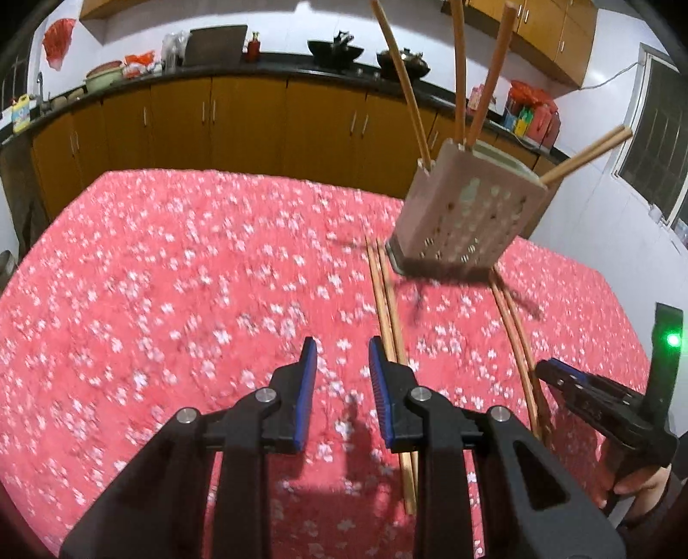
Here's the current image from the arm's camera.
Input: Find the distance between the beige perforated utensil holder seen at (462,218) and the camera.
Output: 0.22 m
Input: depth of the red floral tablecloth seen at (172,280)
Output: 0.19 m
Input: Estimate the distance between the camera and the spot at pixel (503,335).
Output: 0.24 m
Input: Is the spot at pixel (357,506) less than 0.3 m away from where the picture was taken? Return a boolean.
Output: true
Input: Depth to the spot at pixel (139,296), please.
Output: 0.17 m
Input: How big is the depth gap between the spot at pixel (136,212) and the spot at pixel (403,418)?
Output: 0.17 m
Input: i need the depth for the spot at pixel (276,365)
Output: 0.17 m
